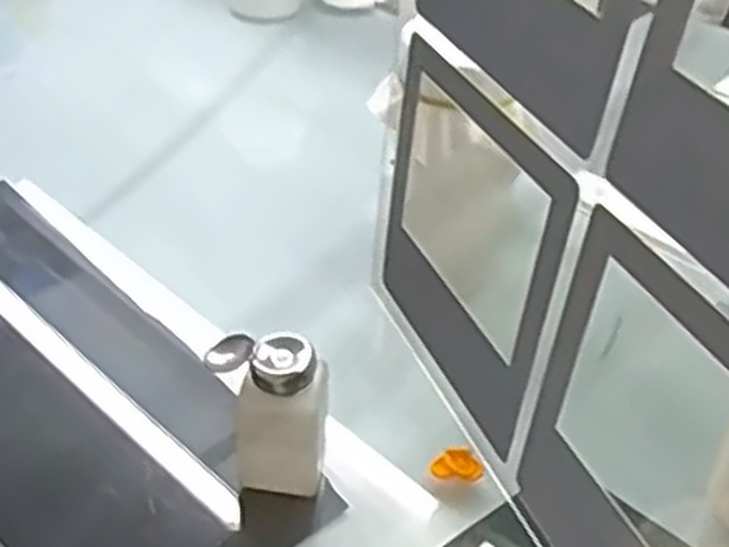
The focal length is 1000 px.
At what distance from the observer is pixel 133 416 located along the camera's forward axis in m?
1.918

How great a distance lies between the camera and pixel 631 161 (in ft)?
0.671

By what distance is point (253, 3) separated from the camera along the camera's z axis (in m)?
1.326

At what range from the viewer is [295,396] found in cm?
61.5

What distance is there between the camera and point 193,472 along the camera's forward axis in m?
1.919

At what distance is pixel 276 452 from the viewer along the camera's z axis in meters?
0.628

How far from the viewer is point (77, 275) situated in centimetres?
214.1

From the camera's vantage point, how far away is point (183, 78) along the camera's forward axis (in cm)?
164.2

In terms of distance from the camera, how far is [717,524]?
2.150ft
